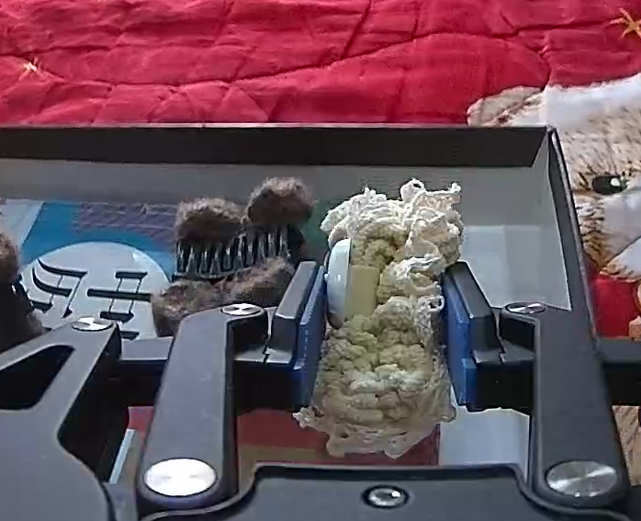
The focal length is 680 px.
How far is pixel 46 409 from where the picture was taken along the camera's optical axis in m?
0.071

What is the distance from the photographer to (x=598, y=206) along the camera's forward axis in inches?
9.14

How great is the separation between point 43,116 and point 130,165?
0.380 feet

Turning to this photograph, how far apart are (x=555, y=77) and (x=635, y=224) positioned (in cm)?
10.6

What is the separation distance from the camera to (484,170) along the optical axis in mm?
222

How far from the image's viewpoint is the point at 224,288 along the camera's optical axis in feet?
0.584

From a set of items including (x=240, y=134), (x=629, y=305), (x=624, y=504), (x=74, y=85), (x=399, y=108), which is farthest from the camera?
(x=74, y=85)

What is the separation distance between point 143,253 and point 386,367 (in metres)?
0.135

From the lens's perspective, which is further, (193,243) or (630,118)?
(630,118)

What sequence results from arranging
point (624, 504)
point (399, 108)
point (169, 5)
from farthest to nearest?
point (169, 5) → point (399, 108) → point (624, 504)

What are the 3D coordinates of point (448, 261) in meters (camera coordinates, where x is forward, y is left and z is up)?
(0.139, -0.026, 0.000)

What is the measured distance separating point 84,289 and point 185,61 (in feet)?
0.564

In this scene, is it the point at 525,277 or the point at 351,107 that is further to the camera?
the point at 351,107

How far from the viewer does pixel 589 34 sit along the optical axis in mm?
317

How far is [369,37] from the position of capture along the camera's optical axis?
13.73 inches

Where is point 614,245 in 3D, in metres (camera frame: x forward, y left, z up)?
(0.219, -0.099, 0.002)

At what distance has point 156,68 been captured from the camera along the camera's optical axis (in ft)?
1.152

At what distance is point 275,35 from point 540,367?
1.022ft

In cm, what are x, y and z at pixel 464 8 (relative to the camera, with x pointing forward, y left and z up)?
(35.9, -8.0, 14.0)

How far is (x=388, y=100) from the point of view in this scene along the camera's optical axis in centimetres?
29.9

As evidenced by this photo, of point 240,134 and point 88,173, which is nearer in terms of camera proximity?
point 240,134

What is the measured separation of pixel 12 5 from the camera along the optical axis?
44.4 cm

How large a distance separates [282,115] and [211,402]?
239mm
